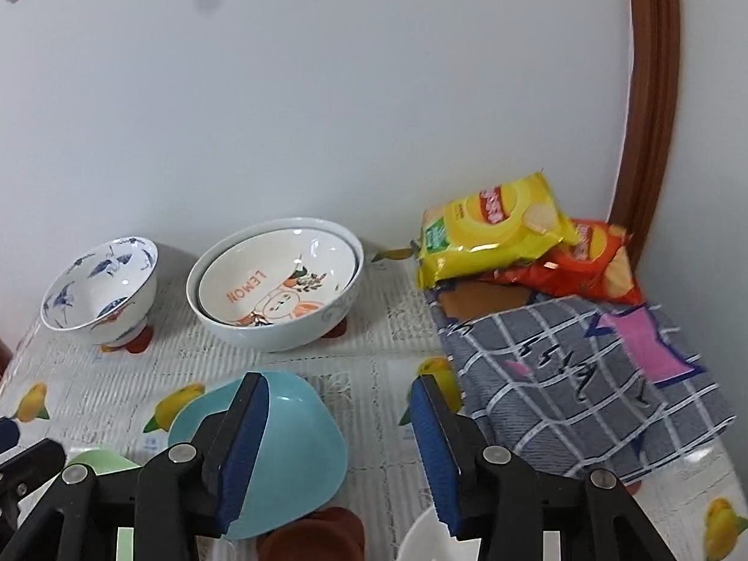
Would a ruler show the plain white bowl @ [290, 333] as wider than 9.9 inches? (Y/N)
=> N
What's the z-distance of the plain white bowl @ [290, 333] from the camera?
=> 0.336 metres
